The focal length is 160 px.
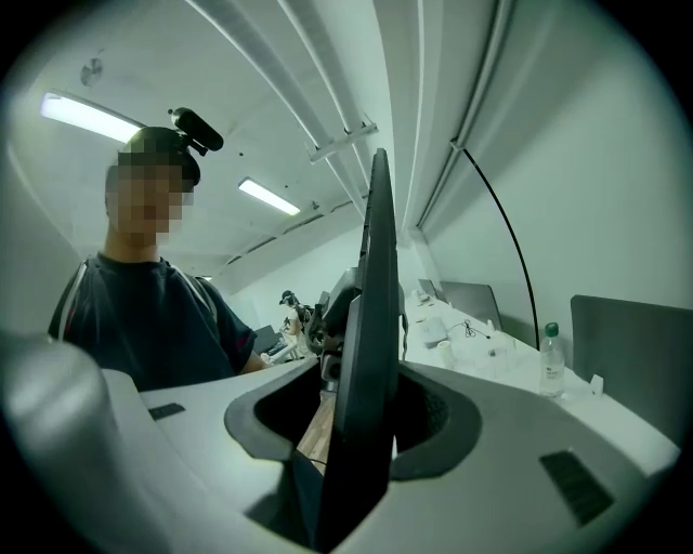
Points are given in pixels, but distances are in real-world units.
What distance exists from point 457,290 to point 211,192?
11.524ft

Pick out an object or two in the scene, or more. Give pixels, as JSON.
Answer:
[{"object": "water bottle", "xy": [550, 358]}]

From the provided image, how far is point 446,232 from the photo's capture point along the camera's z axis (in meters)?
1.458

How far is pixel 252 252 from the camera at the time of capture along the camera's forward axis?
474.8 centimetres

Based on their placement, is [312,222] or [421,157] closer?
[421,157]

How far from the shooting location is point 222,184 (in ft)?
6.663

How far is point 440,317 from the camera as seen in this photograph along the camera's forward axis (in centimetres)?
112.4

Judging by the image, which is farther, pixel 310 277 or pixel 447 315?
pixel 310 277

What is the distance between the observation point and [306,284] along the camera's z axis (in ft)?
13.625

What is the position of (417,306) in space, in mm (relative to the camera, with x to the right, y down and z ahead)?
(748, 308, 1657)

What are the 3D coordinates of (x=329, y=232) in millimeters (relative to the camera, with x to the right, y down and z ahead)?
(-454, -1171, 4040)

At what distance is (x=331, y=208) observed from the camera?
3976mm

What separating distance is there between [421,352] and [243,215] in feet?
12.635

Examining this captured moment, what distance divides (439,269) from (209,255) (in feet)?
17.973

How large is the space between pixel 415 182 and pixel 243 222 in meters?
3.489

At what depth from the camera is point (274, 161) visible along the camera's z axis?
207.5 centimetres

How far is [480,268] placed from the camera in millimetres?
1036

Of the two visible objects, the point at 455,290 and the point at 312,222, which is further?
the point at 312,222
